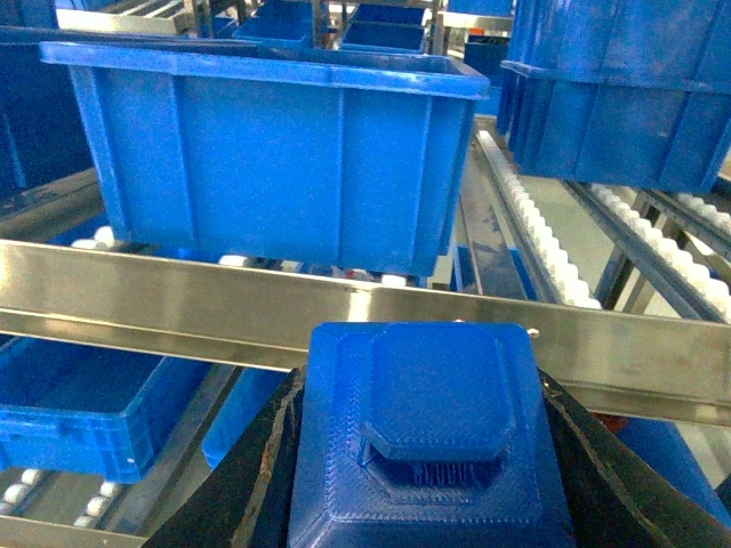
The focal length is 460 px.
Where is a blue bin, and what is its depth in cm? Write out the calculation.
Location: (361, 199)
Edges: (89, 140), (463, 168)
Apparent span = √((463 - 89)² + (168 - 140)²) = 375 px
Physical span ≈ 31.4 cm
Distance = focal length × physical span / apparent span = 460 × 31.4 / 375 = 38.5 cm
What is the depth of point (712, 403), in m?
0.370
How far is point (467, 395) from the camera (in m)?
0.074
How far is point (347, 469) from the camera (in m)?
0.070
